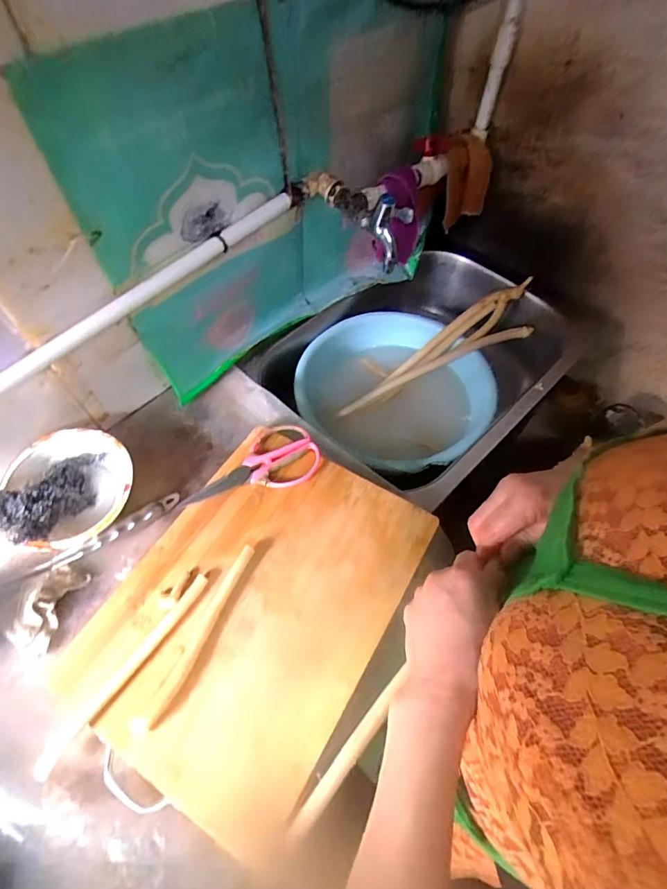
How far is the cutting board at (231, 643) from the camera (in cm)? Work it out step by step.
Edge pixels: (338, 464), (167, 803)
Physical span ≈ 43.4 cm
Span in pixels = sqrt((338 - 167)^2 + (803 - 464)^2) = 380 px
Focal length ≈ 440 px
Depth = focal length * physical span / span in pixels = 440 * 43.4 / 380 = 50.3 cm
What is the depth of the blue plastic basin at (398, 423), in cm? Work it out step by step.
Edge pixels: (293, 392), (497, 392)
Physical span ≈ 35.5 cm
Span in pixels = 497 - 293 = 204 px
Depth = focal length * physical span / span in pixels = 440 * 35.5 / 204 = 76.6 cm
